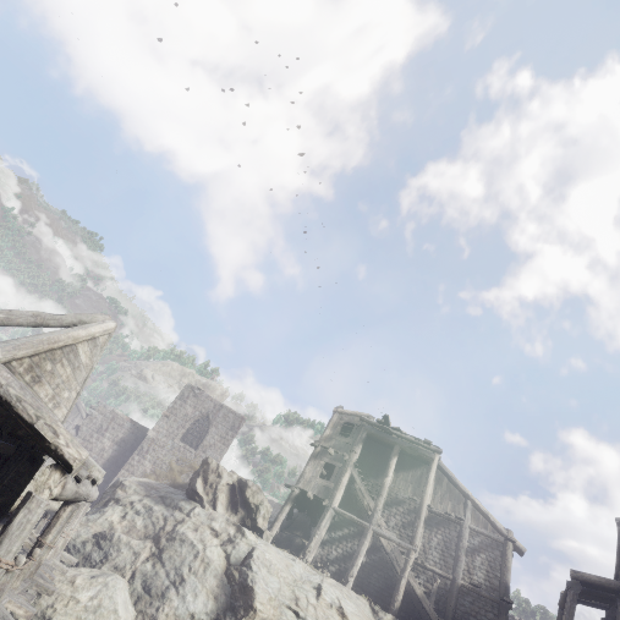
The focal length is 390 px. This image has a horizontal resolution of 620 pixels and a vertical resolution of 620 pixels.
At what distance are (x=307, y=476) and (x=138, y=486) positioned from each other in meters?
8.88

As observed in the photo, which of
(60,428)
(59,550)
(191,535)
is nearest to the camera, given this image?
(60,428)

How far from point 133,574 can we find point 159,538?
4.83ft

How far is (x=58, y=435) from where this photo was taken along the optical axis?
7755 millimetres

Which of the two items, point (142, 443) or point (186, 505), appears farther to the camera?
point (142, 443)

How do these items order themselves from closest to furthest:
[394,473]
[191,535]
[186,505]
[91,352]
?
[91,352], [191,535], [186,505], [394,473]

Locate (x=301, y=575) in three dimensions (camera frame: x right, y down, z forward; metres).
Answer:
(-0.26, 11.19, 16.57)

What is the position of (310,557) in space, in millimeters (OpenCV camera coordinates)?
(120, 12675, 20108)

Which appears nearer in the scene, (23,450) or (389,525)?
(23,450)

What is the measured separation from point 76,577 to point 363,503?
15.0 m

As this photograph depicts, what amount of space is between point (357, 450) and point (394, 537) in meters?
4.93

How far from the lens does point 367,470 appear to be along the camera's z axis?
2487 cm

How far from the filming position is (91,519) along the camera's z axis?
17733 millimetres

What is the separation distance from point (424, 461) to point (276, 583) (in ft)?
42.4

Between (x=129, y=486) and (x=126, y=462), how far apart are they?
12173mm

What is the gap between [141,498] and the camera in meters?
19.0

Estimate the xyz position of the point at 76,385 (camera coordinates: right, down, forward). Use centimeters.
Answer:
(-761, 254, 1352)

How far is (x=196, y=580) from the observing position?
49.1 feet

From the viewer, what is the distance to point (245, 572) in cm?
1496

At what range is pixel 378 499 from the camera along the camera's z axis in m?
21.6

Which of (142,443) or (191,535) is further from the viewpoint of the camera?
(142,443)

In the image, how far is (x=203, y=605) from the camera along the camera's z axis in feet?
46.5

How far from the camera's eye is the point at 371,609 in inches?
679
